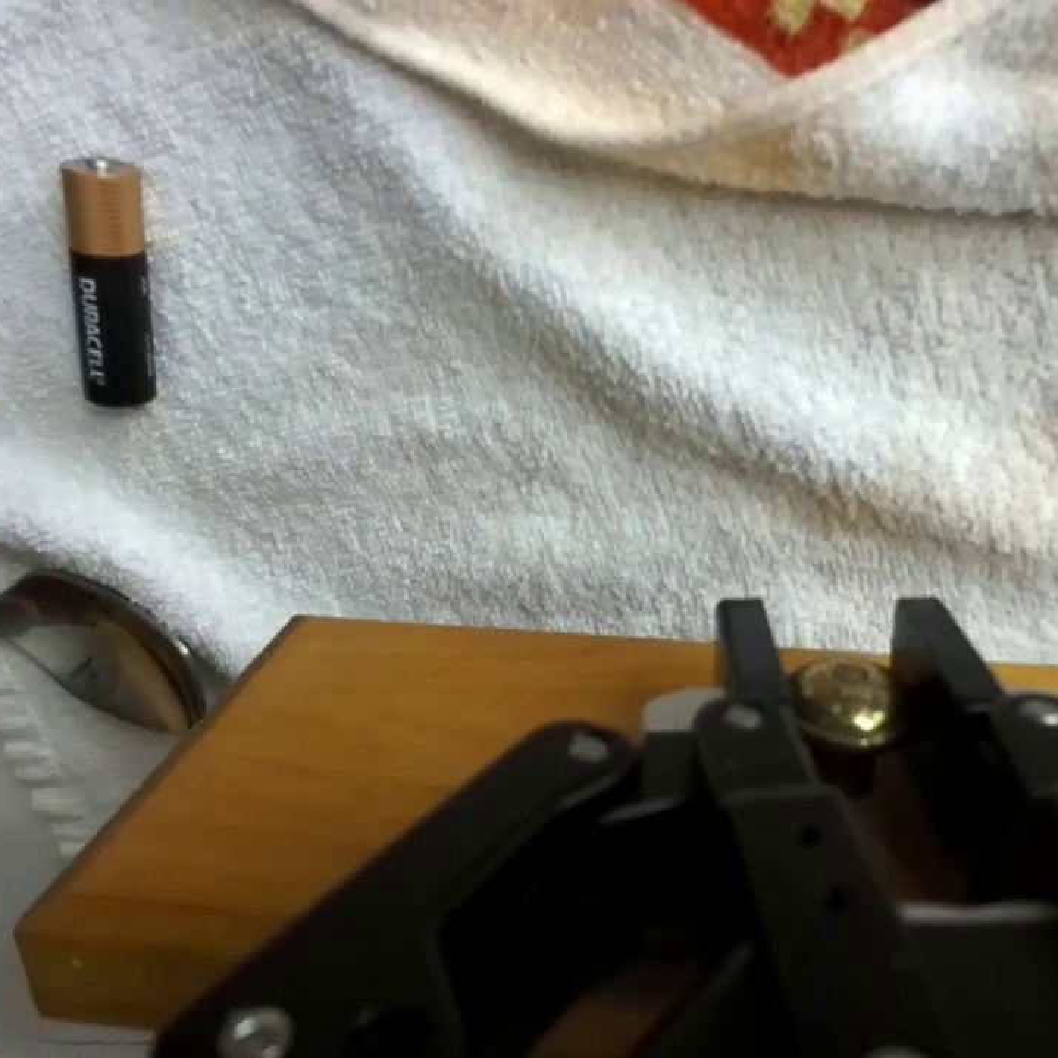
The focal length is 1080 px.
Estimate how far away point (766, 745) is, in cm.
12.2
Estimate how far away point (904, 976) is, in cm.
7.8
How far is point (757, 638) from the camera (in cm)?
15.3
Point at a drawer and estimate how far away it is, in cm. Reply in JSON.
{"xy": [329, 779], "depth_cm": 15.9}
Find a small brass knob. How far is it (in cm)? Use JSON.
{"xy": [845, 706], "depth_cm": 14.5}
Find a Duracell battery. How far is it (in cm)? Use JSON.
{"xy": [112, 296], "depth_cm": 21.7}
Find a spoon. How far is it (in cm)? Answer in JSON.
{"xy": [115, 661], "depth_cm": 26.7}
